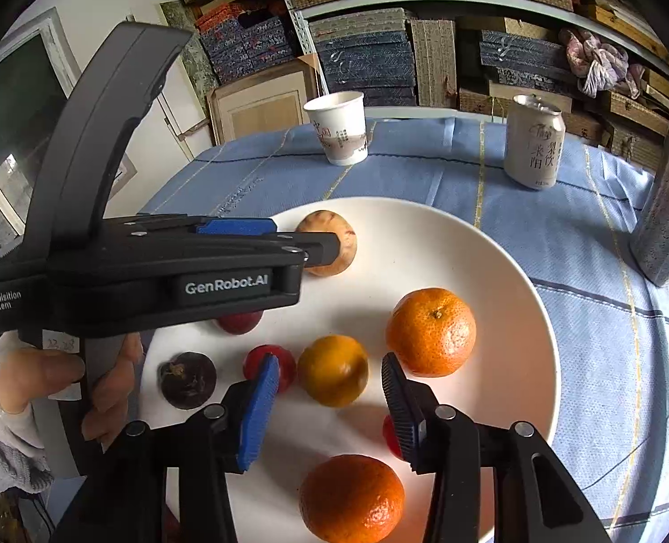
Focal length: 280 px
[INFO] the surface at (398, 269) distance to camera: 19 centimetres
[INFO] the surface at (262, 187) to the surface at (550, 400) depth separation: 25 centimetres
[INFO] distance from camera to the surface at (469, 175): 26 centimetres
